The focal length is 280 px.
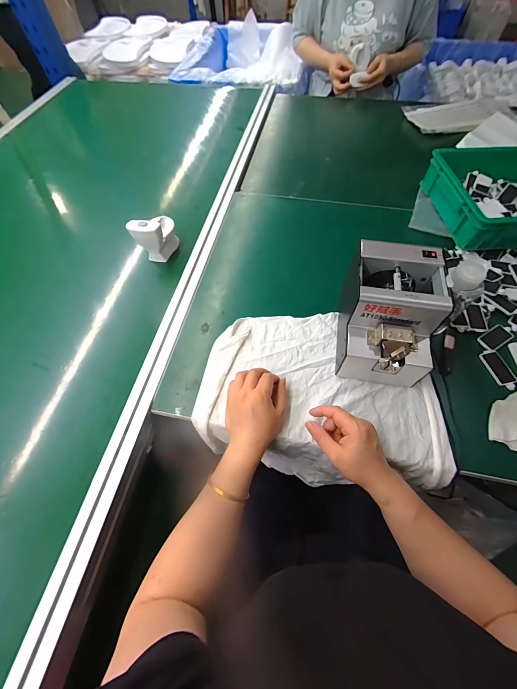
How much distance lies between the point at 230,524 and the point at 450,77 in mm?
1775

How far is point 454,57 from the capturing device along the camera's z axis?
47.44 inches

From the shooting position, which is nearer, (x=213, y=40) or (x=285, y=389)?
(x=285, y=389)

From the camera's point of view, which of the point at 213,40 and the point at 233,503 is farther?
the point at 213,40

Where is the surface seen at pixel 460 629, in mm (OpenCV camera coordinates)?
(173, 244, 242)

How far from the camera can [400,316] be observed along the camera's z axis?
403 millimetres

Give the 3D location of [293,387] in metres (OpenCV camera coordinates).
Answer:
(0.059, 0.072, 0.478)

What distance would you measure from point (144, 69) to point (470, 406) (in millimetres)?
2554

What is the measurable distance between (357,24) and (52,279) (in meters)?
1.621

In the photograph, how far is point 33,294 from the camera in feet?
4.570

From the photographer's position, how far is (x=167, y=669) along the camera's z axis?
0.208 meters

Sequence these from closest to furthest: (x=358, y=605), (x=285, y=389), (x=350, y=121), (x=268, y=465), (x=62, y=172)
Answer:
(x=358, y=605) → (x=285, y=389) → (x=268, y=465) → (x=350, y=121) → (x=62, y=172)

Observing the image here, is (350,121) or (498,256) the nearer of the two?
(498,256)

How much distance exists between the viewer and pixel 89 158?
173.7 centimetres

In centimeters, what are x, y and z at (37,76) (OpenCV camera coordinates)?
(-112.8, -136.7, 144.0)

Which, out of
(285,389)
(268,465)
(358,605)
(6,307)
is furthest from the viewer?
(6,307)

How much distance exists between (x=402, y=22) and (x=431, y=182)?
700mm

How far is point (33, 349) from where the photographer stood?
1436 millimetres

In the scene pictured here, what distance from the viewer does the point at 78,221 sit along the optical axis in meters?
1.919

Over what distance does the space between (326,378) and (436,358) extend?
7.59 inches

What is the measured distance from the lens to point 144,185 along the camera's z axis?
2.021 metres

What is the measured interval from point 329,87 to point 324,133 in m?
0.167

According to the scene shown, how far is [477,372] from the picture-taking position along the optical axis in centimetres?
47.8
